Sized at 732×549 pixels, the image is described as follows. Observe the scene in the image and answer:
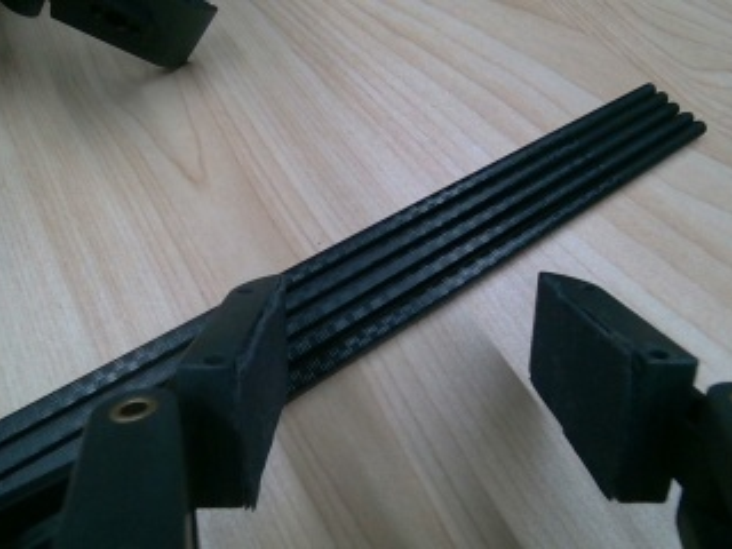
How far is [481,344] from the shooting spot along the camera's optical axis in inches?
4.54

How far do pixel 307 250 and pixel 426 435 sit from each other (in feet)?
0.177

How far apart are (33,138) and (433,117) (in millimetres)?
120

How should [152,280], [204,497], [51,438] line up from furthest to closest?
[152,280] → [51,438] → [204,497]

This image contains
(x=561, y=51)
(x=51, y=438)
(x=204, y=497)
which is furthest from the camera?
(x=561, y=51)

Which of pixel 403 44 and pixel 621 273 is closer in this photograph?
pixel 621 273

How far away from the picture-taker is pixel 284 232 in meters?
0.131

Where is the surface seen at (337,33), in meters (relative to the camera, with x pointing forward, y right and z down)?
(0.167, -0.010, -0.081)

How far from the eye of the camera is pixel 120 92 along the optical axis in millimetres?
157

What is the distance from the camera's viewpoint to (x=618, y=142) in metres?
0.140

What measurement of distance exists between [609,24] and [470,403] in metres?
0.140

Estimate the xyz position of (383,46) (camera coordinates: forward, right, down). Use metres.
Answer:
(0.164, 0.006, -0.075)

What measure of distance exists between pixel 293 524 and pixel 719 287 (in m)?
0.114

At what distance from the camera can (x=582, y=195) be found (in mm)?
132

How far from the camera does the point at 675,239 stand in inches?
5.02

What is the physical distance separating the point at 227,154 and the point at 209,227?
0.083 ft

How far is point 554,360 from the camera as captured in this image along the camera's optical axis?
0.281ft

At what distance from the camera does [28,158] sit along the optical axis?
0.145m

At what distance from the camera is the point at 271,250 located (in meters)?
0.128

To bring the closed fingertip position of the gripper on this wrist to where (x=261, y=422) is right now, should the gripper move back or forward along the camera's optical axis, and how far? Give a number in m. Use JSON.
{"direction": "back", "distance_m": 0.036}

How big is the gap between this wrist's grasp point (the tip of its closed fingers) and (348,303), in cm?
1.5

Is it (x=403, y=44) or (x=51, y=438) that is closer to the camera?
(x=51, y=438)

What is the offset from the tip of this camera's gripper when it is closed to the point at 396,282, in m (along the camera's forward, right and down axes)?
(0.010, -0.002, -0.007)

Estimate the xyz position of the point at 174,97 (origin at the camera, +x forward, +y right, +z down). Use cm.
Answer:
(15.5, -6.0, -5.6)

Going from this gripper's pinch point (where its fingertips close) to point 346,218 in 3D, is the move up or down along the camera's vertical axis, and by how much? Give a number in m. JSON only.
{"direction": "up", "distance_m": 0.023}

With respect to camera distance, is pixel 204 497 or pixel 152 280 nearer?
pixel 204 497
